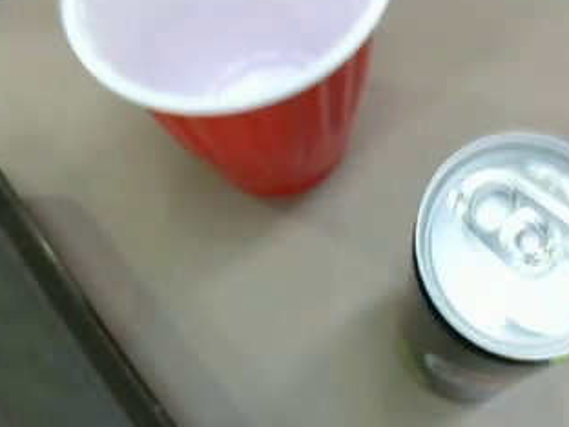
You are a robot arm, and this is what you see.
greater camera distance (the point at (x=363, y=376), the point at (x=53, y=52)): The point at (x=53, y=52)
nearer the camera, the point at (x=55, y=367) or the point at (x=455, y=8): The point at (x=55, y=367)
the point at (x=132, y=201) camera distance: 26.7 cm
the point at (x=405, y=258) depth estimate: 25.1 cm
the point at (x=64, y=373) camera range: 24.1 cm
